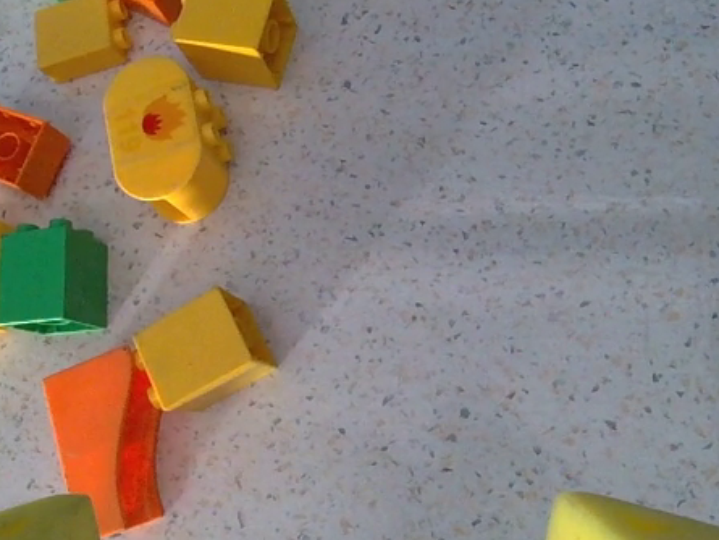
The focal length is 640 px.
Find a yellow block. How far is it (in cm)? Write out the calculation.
Location: (199, 350)
Opposite edges: (150, 376), (255, 324)
Apparent size = √((255 − 150)² + (376 − 324)²) = 117 px
True size ≈ 4.4 cm
Depth = focal length × true size ÷ apparent size = 640 × 4.4 ÷ 117 = 24.1 cm
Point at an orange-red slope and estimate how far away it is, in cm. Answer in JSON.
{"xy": [102, 438], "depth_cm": 23.1}
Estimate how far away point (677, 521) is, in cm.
7.8
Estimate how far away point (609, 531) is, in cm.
7.6
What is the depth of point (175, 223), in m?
0.28
